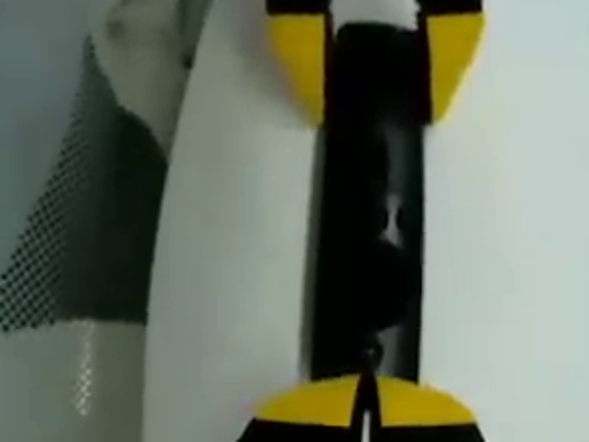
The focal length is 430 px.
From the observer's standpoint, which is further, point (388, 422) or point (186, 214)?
point (186, 214)

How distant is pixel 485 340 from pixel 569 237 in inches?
2.23

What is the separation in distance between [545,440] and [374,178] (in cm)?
13.0

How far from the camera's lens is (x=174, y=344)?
0.161m

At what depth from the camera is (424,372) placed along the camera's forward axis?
150 millimetres

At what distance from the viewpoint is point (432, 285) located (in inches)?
6.14

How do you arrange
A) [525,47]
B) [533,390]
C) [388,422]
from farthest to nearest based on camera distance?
[525,47] → [533,390] → [388,422]

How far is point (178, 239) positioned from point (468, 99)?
0.136 metres

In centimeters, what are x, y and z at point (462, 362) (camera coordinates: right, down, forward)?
(6.2, 5.6, 14.8)

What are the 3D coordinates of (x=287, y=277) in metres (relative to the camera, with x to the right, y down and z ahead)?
(-0.003, 0.022, 0.162)

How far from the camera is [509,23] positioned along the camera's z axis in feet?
0.571

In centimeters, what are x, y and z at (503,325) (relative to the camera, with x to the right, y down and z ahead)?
(7.9, 4.3, 14.9)

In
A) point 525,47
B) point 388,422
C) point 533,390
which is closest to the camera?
point 388,422

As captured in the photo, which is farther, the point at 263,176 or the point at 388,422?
the point at 263,176

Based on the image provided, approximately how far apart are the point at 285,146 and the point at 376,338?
0.275ft

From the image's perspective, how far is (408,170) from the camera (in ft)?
0.501

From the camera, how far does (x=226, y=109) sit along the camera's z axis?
179mm

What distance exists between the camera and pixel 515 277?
0.152 meters

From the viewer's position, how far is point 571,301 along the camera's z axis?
5.74 inches

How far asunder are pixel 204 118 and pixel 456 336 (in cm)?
13.7

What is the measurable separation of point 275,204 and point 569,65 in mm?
155

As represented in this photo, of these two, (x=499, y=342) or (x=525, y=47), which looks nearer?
(x=499, y=342)

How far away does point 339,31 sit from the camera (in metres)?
0.168
